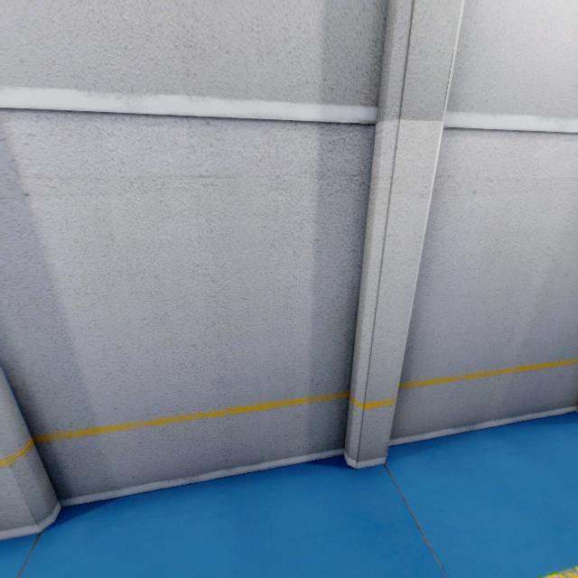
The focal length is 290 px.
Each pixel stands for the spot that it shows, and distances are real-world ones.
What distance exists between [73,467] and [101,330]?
174 cm

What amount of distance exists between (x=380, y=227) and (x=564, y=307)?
315cm

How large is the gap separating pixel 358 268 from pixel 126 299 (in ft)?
7.45

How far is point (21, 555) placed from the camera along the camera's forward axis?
2900 mm

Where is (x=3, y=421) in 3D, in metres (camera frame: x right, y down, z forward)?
(-2.60, 1.21, 2.63)

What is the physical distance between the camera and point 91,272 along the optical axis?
2.51 metres

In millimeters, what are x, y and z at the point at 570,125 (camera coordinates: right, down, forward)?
(2858, -1665, 2936)

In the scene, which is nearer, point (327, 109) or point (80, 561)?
point (327, 109)

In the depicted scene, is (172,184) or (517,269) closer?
(172,184)

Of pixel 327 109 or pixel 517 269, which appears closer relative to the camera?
pixel 327 109

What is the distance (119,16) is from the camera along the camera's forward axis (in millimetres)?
1976

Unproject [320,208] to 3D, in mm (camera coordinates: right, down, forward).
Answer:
(293, -760, 2717)

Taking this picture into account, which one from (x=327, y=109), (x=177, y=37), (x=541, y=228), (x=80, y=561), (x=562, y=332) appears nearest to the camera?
(x=177, y=37)

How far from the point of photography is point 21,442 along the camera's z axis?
279cm

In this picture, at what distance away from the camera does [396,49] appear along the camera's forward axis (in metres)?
2.23

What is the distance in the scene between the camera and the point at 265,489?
11.6 feet

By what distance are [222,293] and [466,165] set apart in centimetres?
272

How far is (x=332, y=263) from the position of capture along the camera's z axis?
2939mm

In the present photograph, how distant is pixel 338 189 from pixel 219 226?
1.15 meters

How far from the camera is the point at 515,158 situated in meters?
2.94

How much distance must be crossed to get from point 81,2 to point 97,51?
0.87 ft

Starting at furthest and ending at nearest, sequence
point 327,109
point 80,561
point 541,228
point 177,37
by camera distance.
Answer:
point 541,228
point 80,561
point 327,109
point 177,37

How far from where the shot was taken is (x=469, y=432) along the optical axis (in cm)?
435
